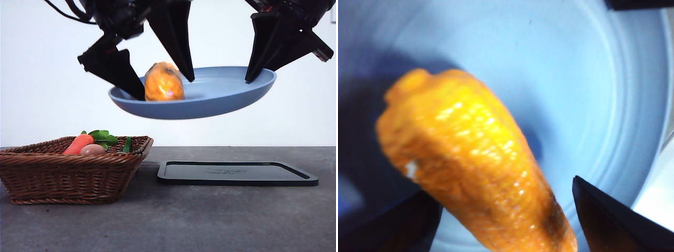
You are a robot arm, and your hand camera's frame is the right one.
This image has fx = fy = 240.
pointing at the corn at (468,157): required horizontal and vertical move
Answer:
You'd go 1.6 cm to the left and 3.0 cm up.
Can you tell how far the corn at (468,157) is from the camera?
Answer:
Close to 8.6 cm.
